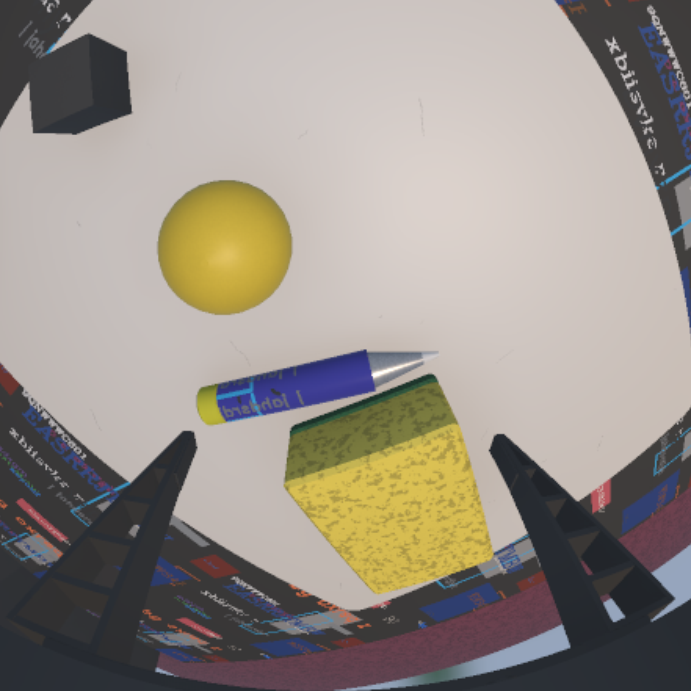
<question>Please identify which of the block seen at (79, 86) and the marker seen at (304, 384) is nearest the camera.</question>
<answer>The closer one is the block.</answer>
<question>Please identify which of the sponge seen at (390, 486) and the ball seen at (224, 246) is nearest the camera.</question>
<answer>The closer one is the ball.</answer>
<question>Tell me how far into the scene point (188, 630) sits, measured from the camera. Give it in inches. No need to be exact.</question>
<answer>I'd say 11 in.</answer>
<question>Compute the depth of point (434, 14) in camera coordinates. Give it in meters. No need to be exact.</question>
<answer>Approximately 0.10 m.</answer>
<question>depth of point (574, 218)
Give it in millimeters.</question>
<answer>I'd estimate 131 mm.</answer>
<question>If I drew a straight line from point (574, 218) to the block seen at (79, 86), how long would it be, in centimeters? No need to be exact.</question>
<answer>Just about 19 cm.</answer>
